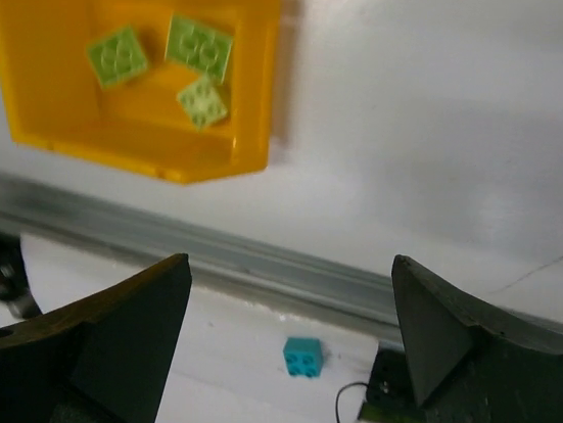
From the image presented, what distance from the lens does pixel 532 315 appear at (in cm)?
30.9

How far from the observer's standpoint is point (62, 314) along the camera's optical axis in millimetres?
92

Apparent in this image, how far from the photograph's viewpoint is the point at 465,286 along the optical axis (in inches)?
12.51

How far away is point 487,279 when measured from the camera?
1.012 ft

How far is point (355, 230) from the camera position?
1.080 feet

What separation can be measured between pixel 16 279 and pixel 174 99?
327 millimetres

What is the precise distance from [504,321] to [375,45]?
0.23m

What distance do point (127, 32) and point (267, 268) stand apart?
0.742 ft

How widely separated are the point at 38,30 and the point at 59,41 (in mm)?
17

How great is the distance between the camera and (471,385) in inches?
2.98

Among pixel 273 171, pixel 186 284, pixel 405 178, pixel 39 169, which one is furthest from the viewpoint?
pixel 39 169

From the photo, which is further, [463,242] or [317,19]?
[463,242]

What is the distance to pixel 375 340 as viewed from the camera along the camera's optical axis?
36.4 cm

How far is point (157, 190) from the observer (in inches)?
14.93

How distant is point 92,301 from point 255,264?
287 millimetres

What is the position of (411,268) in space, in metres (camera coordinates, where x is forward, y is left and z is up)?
(0.124, -0.041, -0.018)

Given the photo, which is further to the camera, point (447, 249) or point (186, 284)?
point (447, 249)

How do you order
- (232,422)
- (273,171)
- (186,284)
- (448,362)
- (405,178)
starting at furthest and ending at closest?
(232,422) > (273,171) > (405,178) > (186,284) > (448,362)

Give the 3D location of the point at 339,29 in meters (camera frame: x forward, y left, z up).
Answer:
(0.268, -0.039, 0.123)

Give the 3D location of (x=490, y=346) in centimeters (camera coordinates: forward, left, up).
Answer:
(6.8, -3.7, -2.4)

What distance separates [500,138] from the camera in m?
0.26

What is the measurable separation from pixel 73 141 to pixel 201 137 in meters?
0.09

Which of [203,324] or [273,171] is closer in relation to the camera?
[273,171]
